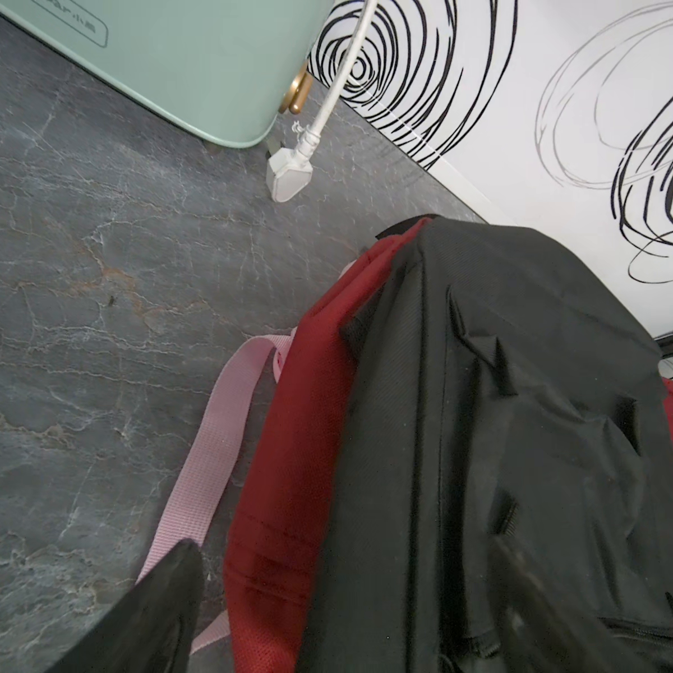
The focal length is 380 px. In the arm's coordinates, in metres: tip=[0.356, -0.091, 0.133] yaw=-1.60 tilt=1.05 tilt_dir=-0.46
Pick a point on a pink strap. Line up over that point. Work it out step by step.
Pink strap: pixel (194, 498)
Going straight down, the gripper lands at: (192, 540)
Gap right in the image ~ -0.004 m
Gap up in the image ~ 0.018 m
Image right, in the arm's axes = (cos(yaw), sin(yaw)) = (cos(-1.60), sin(-1.60)) = (-0.029, -1.000)
Image up, in the arm's axes = (-sin(yaw), cos(yaw)) = (1.000, -0.029)
Move = gap right * image right + gap up * image up = -0.004 * (-0.029, -1.000) + 0.018 * (1.000, -0.029) = (0.018, 0.003) m
Target = tip + move = (0.356, -0.091) + (0.018, 0.003) = (0.374, -0.088) m
Length of the move = sqrt(0.018**2 + 0.003**2) = 0.018 m
Lined up before moving (within 0.02 m)? 0.018 < 0.02, so yes
